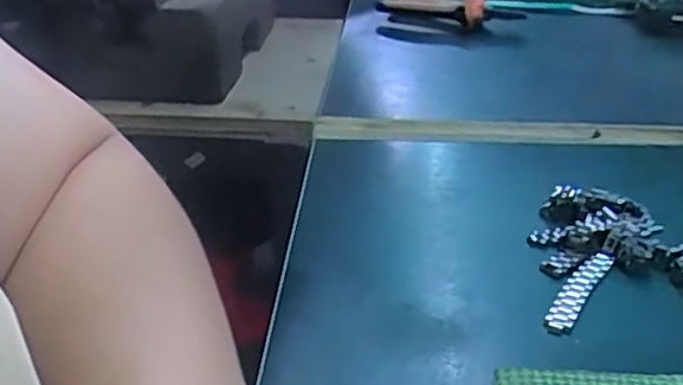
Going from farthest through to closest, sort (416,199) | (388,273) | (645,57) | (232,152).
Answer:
(645,57)
(232,152)
(416,199)
(388,273)

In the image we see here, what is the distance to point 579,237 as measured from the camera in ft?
1.27

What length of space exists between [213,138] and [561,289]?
34.1cm

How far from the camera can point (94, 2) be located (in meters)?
0.59

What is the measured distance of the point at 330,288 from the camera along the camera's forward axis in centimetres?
36.2

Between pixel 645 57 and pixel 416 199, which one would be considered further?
pixel 645 57

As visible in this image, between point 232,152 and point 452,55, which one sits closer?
point 232,152

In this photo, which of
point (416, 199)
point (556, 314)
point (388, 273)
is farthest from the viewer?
point (416, 199)

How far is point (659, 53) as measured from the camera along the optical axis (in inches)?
29.68

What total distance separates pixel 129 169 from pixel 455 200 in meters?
0.21

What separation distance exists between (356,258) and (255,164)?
223mm

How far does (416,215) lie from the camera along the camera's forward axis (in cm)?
43.3

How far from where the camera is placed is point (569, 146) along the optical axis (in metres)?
0.53

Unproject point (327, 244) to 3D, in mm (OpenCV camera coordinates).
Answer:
(-8, 29, 399)

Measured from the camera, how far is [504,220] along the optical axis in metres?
0.42

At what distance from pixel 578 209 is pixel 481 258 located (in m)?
0.07

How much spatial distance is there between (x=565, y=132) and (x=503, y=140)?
0.161ft

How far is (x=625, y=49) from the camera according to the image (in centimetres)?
76.5

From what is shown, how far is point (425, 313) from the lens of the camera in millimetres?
344

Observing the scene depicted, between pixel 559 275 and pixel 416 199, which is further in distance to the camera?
pixel 416 199

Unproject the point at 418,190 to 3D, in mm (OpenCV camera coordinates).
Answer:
(49, -1, 460)

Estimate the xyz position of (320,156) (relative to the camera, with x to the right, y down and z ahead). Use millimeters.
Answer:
(-15, -24, 502)

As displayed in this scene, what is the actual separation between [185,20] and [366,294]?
0.33m
